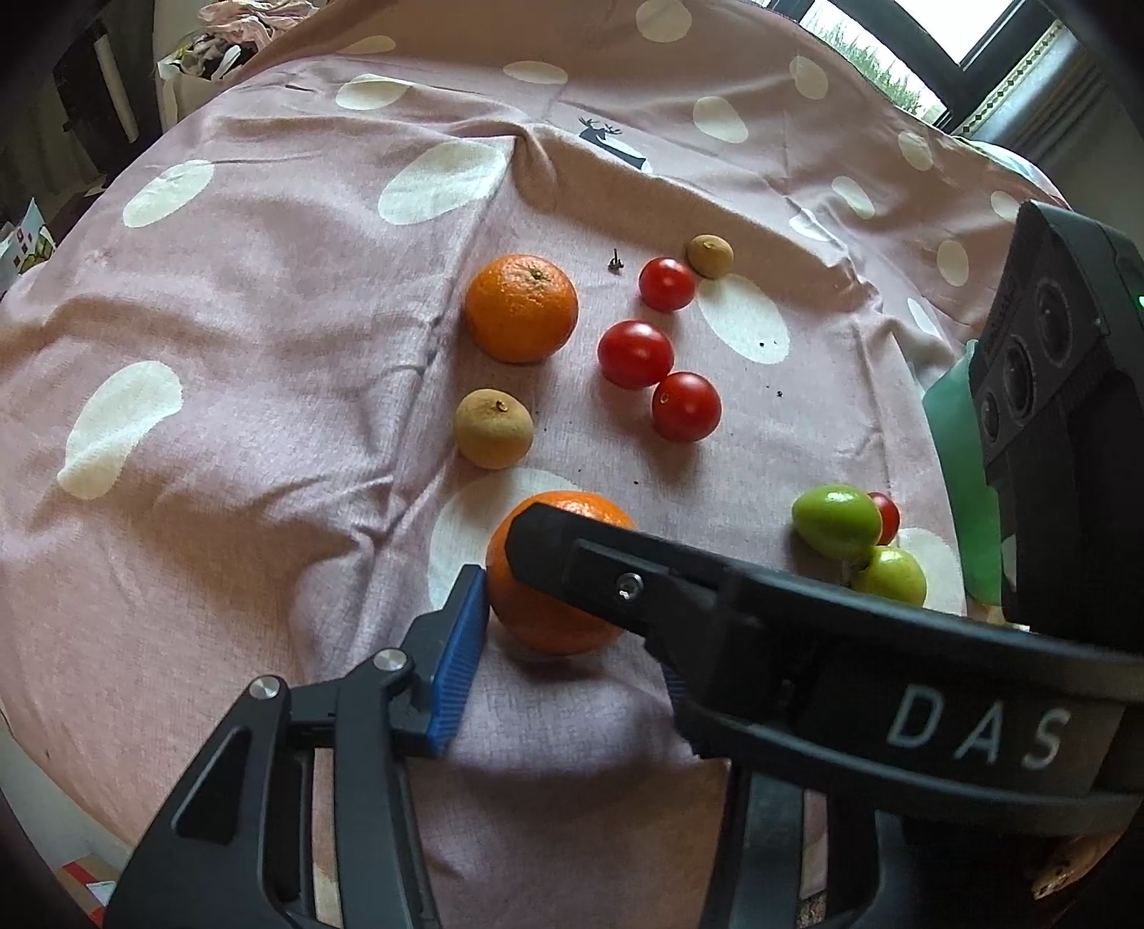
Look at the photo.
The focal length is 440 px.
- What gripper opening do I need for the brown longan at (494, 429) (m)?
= 0.026
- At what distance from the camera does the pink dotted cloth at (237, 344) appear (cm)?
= 13.0
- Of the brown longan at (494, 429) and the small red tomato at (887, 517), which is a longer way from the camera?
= small red tomato
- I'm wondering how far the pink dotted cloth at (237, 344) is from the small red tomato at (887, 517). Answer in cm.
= 29.6
